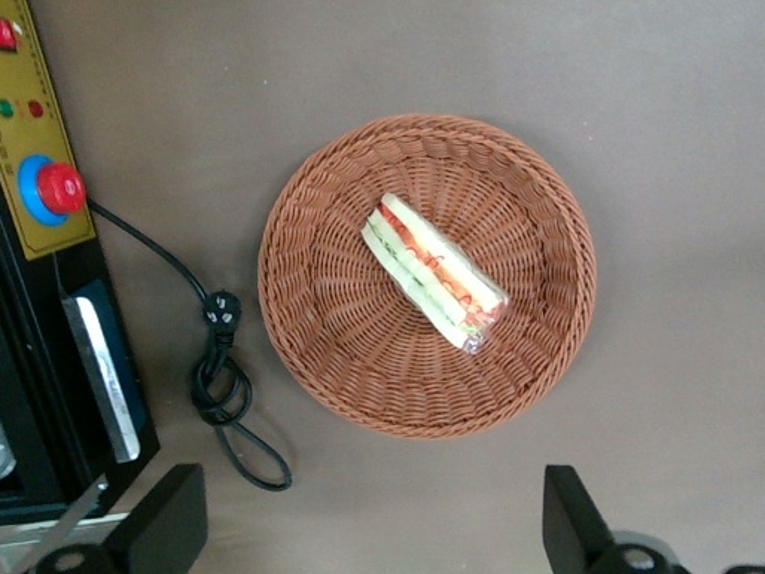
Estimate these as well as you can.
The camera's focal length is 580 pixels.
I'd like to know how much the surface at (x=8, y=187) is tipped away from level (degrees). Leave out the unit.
86
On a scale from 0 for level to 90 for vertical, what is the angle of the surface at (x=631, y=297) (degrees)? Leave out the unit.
0
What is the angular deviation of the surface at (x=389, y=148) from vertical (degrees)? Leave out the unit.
29
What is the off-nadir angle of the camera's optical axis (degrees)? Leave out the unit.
18
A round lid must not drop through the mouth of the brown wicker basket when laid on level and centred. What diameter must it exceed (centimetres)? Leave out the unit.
28
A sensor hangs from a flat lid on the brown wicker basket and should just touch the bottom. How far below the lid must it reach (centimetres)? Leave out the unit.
4
